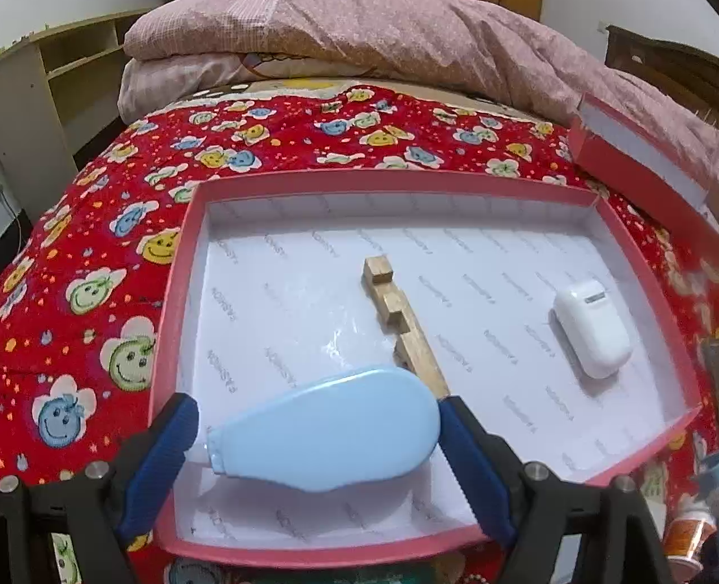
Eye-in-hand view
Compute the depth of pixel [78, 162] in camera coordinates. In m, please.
About 1.209 m.
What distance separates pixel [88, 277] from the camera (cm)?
I'd say 15.7 cm.
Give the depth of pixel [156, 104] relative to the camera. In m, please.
Close to 0.512 m.
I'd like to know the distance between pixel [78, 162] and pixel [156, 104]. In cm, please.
I get 124.1 cm.
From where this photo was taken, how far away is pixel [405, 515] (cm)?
Depth: 11.5 cm.
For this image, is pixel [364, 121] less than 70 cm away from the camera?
Yep
